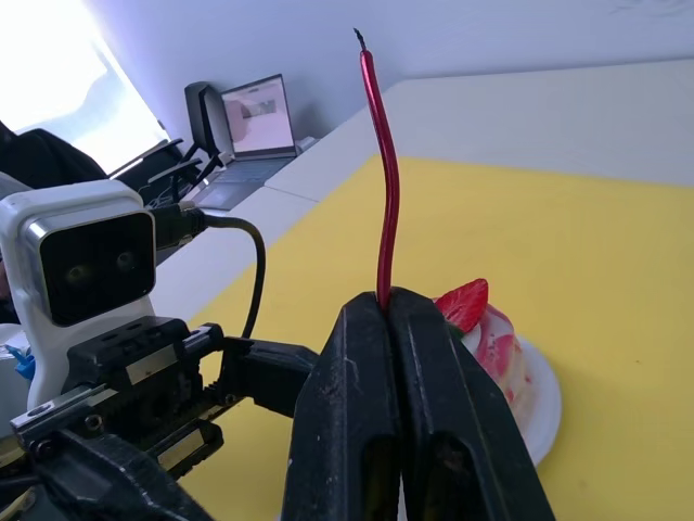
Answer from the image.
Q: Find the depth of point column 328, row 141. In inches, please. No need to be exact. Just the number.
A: 32
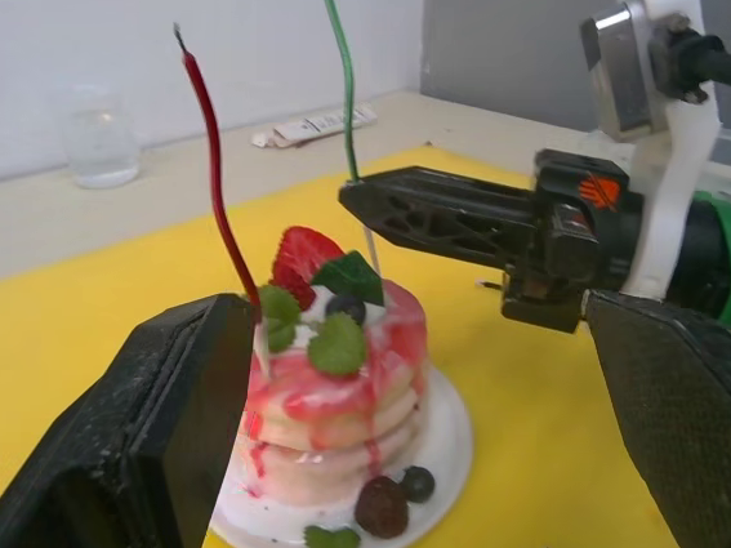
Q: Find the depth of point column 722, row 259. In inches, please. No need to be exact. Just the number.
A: 6
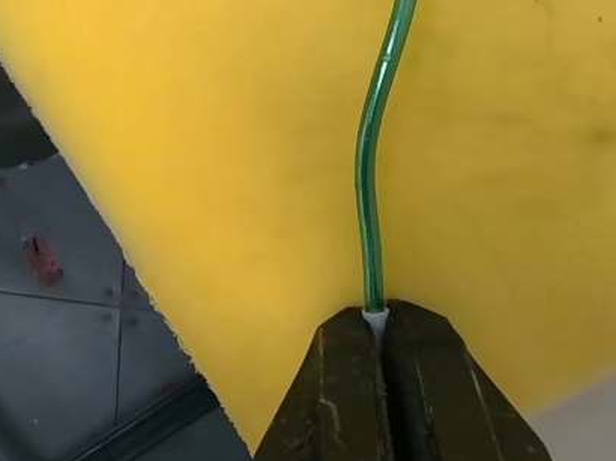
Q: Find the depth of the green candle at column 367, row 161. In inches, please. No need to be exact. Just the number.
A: 4
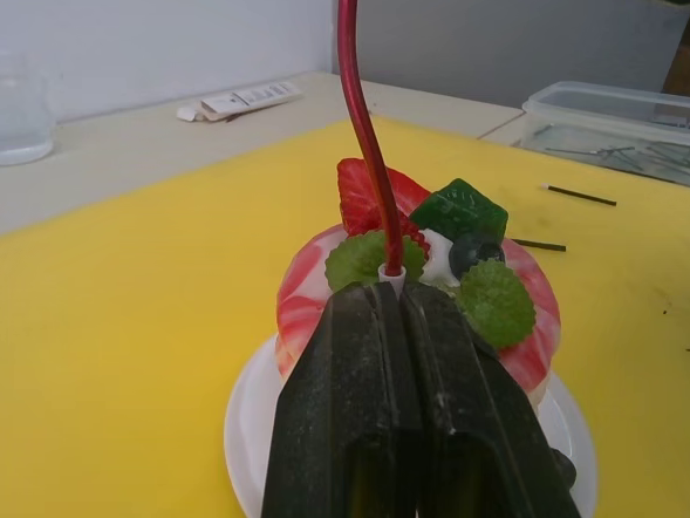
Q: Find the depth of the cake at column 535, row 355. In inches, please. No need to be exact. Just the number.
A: 4
